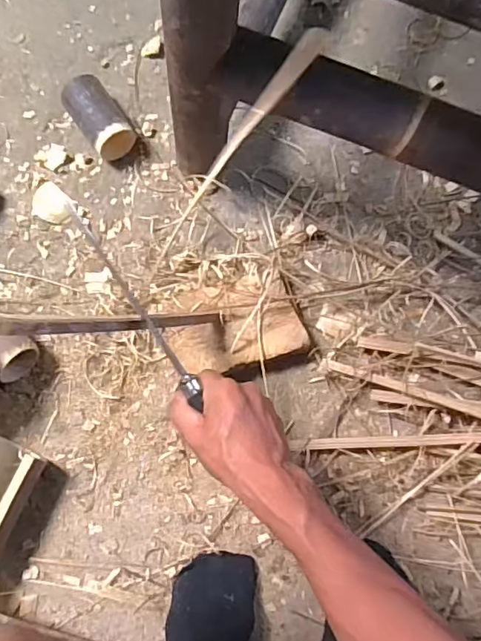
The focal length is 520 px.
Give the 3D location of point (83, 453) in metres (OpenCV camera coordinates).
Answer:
(-0.203, 0.173, 0.652)

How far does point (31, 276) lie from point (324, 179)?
0.43 metres

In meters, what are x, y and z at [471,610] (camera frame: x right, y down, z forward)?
(0.274, 0.349, 0.620)

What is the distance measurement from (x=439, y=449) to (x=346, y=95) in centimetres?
43.1

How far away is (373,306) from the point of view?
0.71 metres

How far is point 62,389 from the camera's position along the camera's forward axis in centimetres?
66.9

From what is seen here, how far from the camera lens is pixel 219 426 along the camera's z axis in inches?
16.67

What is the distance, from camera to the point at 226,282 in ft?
2.21

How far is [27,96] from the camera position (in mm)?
761

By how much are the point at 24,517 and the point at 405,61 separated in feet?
2.67

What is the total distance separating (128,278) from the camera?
70.3cm

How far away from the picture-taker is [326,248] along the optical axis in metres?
0.73

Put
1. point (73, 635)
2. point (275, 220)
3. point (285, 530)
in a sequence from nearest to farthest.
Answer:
point (285, 530)
point (73, 635)
point (275, 220)

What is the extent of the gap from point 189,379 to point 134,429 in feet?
0.80

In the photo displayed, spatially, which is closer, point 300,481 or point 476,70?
point 300,481

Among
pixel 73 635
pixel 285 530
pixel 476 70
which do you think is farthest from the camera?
pixel 476 70

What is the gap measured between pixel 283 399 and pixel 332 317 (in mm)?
127

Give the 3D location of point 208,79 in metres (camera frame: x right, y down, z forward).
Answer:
(-0.034, -0.237, 0.529)

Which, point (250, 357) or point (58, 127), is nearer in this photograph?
point (250, 357)

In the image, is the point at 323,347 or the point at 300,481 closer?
the point at 300,481

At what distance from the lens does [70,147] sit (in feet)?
2.46

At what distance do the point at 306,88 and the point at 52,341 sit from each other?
17.13 inches

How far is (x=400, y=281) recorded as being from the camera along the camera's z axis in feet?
2.31
